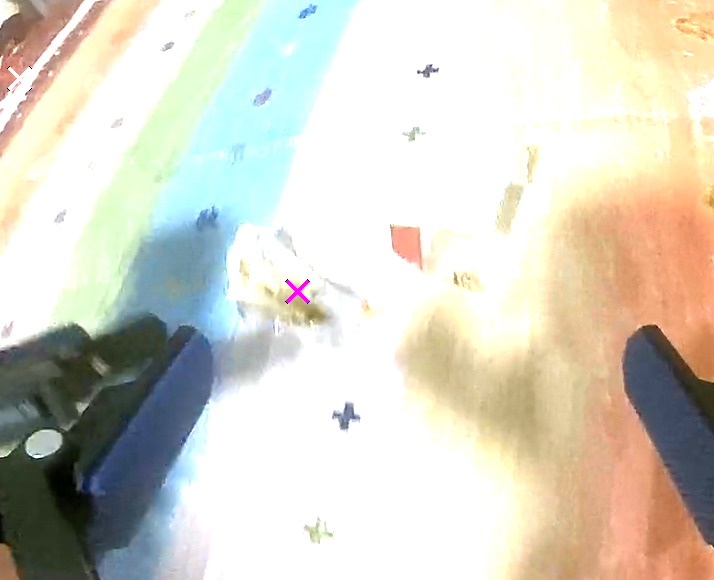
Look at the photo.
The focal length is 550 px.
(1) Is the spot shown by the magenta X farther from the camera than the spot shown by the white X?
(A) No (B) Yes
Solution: (A) No
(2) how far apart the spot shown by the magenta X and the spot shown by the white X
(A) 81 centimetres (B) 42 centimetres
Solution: (A) 81 centimetres
